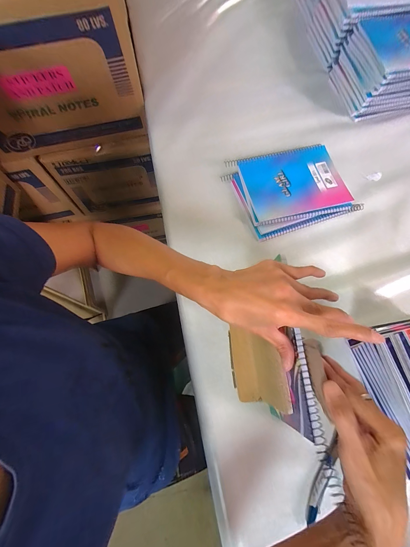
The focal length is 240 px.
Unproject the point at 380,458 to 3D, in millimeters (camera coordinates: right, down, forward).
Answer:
(150, 158, 204)

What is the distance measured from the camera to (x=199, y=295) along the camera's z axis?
0.27 metres

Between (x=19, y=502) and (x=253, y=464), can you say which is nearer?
(x=19, y=502)

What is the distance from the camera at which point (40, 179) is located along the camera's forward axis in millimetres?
724

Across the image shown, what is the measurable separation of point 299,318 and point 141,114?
643mm

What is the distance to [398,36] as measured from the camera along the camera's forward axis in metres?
0.49

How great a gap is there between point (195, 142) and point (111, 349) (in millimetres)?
460

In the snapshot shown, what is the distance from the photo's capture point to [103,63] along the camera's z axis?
1.549 feet

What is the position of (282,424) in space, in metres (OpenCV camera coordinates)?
(0.116, 0.225, 0.355)

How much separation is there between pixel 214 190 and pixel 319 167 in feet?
0.73

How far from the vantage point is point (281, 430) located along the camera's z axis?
0.35 metres

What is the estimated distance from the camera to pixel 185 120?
0.56 meters

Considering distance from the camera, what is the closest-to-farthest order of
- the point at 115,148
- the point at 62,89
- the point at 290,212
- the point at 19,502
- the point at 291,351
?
the point at 19,502
the point at 291,351
the point at 290,212
the point at 62,89
the point at 115,148

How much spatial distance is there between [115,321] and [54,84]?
1.710 ft

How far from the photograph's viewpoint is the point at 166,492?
3.347ft

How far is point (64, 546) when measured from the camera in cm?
18.1

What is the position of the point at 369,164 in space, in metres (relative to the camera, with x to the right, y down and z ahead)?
(0.364, -0.242, 0.528)

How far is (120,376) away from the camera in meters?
0.34

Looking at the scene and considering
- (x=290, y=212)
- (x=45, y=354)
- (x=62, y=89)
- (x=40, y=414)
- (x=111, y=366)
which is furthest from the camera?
(x=62, y=89)

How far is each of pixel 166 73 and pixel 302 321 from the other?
29.02 inches

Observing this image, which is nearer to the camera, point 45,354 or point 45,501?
point 45,501

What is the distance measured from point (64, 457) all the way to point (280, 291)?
0.24 meters

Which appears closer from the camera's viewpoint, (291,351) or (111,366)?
(291,351)
